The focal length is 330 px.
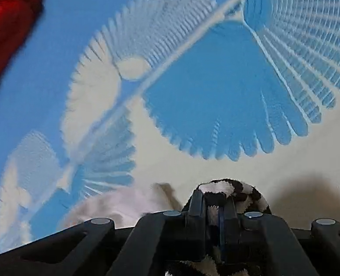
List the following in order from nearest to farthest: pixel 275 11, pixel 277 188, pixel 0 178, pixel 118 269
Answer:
pixel 118 269 → pixel 277 188 → pixel 275 11 → pixel 0 178

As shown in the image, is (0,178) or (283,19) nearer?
(283,19)

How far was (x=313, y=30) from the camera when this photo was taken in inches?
8.95

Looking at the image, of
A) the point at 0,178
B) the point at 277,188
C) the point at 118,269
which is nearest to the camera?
the point at 118,269

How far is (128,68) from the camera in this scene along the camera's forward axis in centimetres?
38.2

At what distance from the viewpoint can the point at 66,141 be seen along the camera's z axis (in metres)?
0.442

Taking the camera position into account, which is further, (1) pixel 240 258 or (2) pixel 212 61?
(2) pixel 212 61

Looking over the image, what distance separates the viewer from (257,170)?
23.2cm

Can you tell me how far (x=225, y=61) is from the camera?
0.281 m

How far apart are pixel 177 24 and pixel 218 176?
0.179m

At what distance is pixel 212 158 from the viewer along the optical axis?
26.4 cm

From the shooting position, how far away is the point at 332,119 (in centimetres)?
20.2

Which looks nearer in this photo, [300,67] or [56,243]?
[56,243]

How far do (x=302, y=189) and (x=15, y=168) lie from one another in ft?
1.678

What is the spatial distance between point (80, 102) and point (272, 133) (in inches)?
11.47

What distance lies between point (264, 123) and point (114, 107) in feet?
0.651

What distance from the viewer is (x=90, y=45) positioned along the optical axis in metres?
0.469

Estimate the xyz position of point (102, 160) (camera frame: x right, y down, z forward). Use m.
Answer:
(-0.078, 0.026, 0.370)

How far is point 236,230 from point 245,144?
15.8 centimetres

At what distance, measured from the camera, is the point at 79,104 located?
44.4 centimetres

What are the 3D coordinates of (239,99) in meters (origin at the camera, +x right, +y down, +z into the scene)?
(0.056, -0.031, 0.261)

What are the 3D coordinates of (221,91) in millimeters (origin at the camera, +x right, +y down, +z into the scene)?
(44, -40, 275)

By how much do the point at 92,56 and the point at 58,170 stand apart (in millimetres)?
169
